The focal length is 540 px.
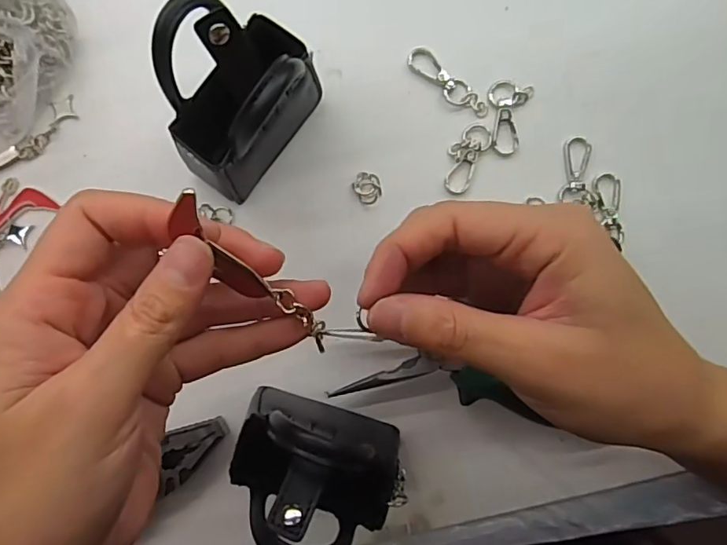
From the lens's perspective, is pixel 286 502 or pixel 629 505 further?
pixel 629 505

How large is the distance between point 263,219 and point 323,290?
0.387 feet

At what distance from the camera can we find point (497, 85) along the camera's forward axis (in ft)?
0.98

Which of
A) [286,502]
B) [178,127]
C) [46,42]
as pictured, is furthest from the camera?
[46,42]

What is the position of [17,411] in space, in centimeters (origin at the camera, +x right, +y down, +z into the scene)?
(-9.2, 3.7, 13.8)

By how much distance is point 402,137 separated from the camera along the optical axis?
29.8 centimetres

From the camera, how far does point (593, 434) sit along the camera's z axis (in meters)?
0.19

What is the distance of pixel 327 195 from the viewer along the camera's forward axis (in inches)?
11.68

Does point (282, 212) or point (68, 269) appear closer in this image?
point (68, 269)

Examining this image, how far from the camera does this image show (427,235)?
183mm

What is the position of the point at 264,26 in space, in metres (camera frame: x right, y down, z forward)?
(-0.044, -0.108, 0.234)

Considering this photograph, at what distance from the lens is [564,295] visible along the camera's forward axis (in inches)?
7.05

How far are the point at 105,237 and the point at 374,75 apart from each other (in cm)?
18.5

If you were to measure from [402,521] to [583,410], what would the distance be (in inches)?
5.71

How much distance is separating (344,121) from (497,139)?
0.272 ft

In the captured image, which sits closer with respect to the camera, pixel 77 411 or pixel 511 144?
pixel 77 411

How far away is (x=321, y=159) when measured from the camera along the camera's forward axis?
298 mm

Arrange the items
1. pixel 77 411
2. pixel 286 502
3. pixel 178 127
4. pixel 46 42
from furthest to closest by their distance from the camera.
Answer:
1. pixel 46 42
2. pixel 178 127
3. pixel 286 502
4. pixel 77 411

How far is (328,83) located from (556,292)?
0.18 m

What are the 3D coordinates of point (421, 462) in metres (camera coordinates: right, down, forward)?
(0.030, 0.100, 0.286)

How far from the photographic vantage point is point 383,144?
298 mm

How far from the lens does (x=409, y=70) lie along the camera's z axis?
0.975 feet
